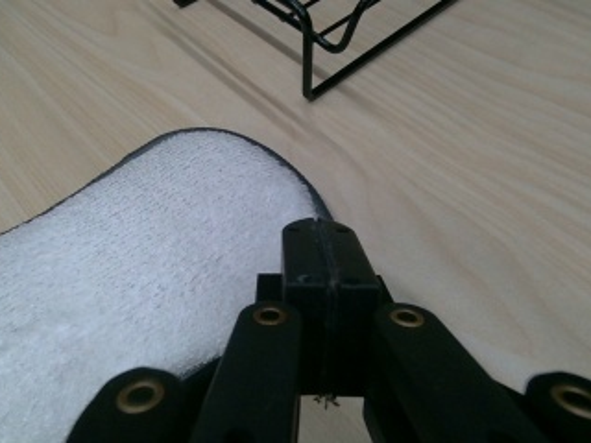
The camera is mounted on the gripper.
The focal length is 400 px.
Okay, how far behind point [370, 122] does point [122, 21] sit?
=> Point [122, 21] is farther by 0.038 m.
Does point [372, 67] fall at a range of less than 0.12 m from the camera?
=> No
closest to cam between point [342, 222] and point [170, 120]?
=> Looks like point [342, 222].
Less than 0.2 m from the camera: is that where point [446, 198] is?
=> Yes
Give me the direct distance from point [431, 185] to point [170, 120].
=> I get 0.117 m.
